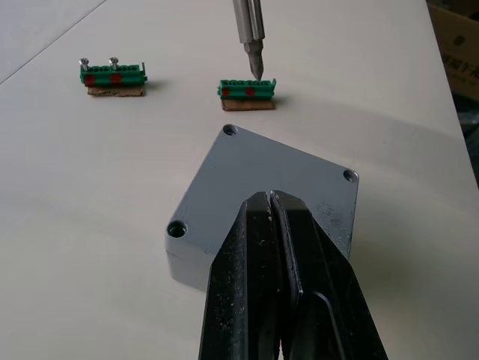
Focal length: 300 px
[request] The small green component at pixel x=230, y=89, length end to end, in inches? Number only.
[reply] 1.9
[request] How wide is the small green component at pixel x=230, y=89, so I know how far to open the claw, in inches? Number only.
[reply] 0.6
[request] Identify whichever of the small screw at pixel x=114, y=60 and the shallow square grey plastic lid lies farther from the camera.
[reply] small screw
